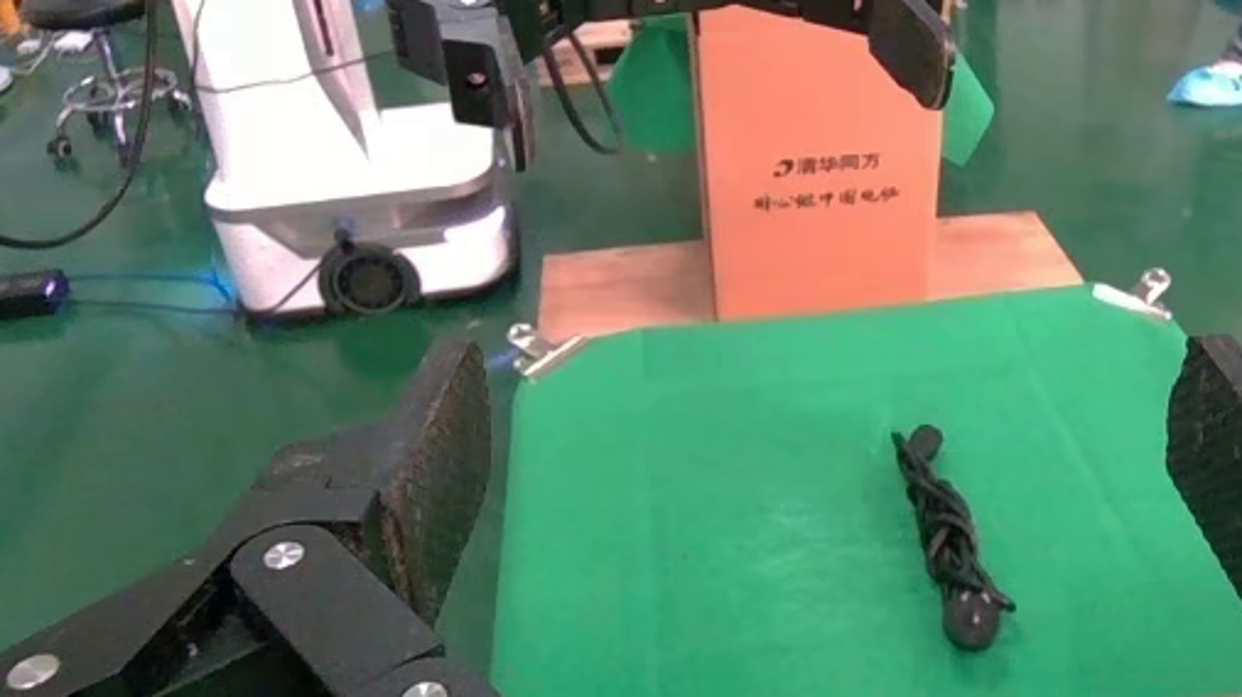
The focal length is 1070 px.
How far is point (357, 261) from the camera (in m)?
2.01
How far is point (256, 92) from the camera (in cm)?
190.0
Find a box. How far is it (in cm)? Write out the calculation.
Position in the image: (816, 136)
Edge pixels: (703, 166), (938, 149)
Apparent size = √((938 − 703)² + (166 − 149)²) = 236 px
True size ≈ 39.3 cm
Depth = focal length × true size ÷ apparent size = 1070 × 39.3 ÷ 236 = 178.2 cm
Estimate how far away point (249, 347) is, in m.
2.03
